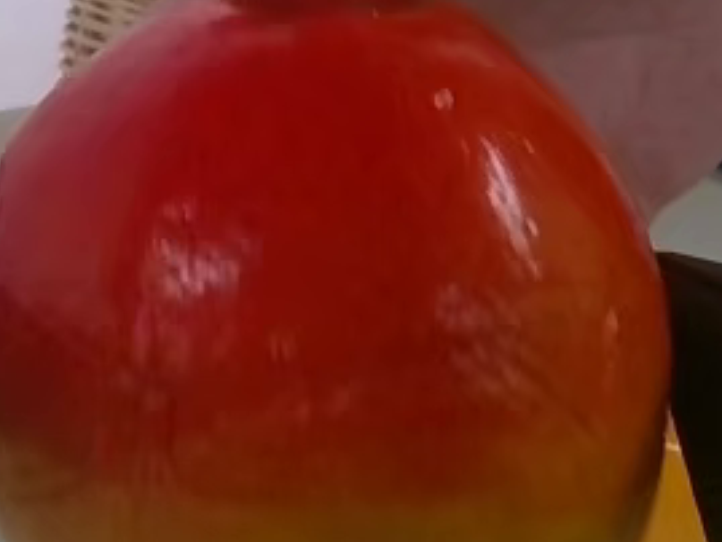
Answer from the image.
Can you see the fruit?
Yes

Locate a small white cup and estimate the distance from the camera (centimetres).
I can't tell, because I don't see any small white cup.

